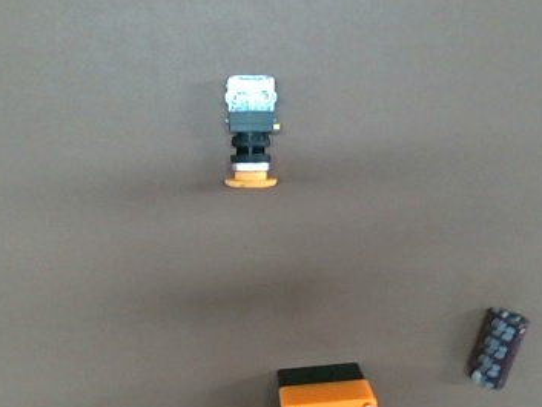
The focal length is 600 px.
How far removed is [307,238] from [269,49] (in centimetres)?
14.8

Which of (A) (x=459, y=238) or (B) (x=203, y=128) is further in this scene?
(A) (x=459, y=238)

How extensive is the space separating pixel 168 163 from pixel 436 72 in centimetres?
21.3

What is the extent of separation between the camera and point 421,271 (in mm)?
492

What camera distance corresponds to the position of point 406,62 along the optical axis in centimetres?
45.9

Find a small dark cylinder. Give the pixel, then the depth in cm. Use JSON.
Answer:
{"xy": [496, 347], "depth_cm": 48.4}

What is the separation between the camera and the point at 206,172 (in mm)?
465

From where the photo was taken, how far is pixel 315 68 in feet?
1.50

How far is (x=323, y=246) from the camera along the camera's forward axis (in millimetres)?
483

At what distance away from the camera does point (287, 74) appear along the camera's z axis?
0.46 metres

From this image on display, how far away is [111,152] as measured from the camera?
1.500 ft

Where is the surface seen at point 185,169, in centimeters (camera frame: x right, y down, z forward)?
(-6.7, -2.6, 46.3)

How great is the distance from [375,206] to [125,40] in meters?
0.23

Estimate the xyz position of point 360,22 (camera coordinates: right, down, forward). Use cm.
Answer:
(6.4, -13.1, 45.1)

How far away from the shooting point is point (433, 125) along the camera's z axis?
0.47 metres

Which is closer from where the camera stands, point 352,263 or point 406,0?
point 406,0

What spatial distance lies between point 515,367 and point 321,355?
169mm
